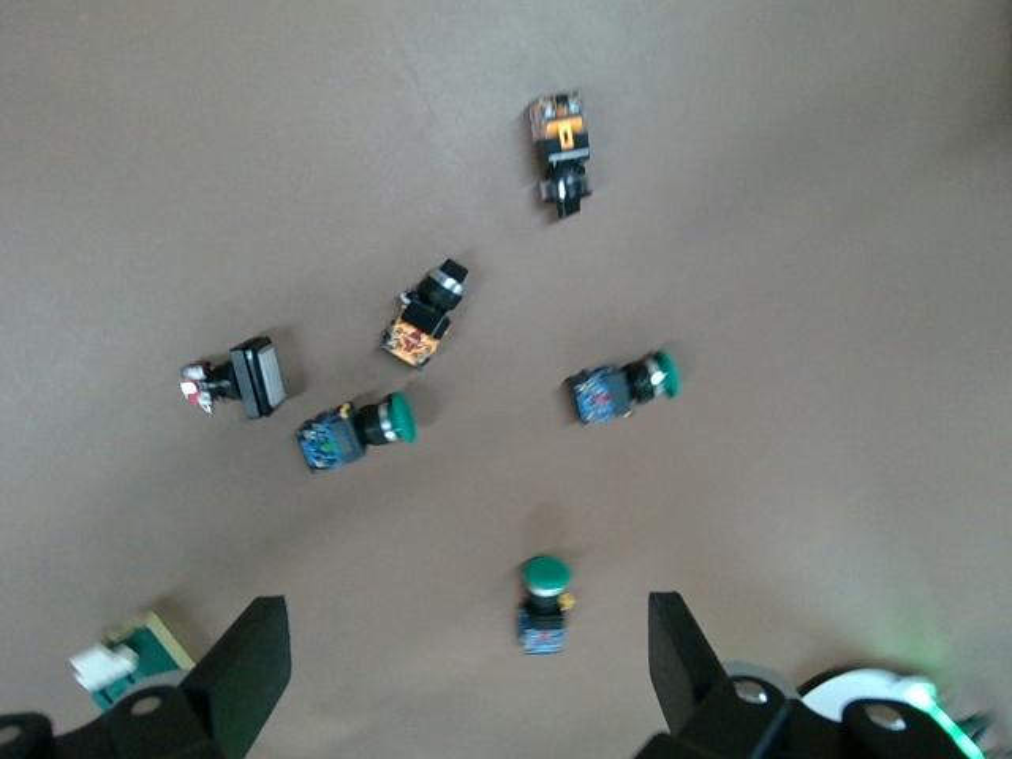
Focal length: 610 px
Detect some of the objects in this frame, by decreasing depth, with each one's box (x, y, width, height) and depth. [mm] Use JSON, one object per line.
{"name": "black and orange toy", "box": [381, 259, 87, 111], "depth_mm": 420}
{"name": "black and gray toy", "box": [180, 335, 106, 84], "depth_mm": 406}
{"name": "black and orange toy", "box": [530, 92, 61, 126], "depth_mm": 392}

